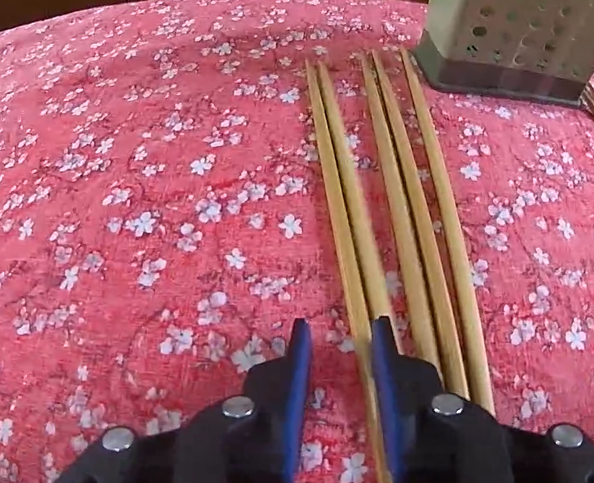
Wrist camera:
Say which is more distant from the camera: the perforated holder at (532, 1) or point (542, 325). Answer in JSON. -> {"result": "perforated holder at (532, 1)"}
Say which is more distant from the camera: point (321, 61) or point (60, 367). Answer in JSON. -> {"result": "point (321, 61)"}
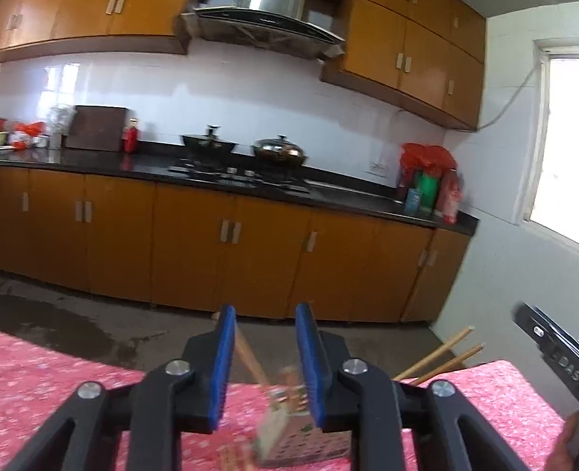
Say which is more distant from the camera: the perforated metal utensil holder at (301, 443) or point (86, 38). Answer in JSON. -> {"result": "point (86, 38)"}
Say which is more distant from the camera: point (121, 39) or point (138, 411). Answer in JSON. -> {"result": "point (121, 39)"}
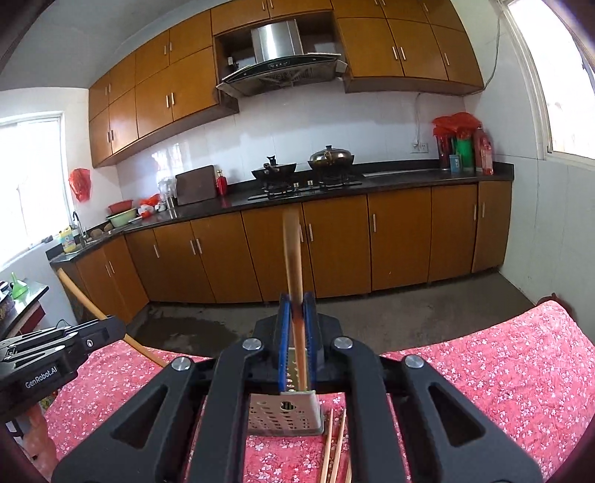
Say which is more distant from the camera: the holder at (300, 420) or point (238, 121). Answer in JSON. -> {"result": "point (238, 121)"}
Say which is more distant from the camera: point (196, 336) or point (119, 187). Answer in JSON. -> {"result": "point (119, 187)"}
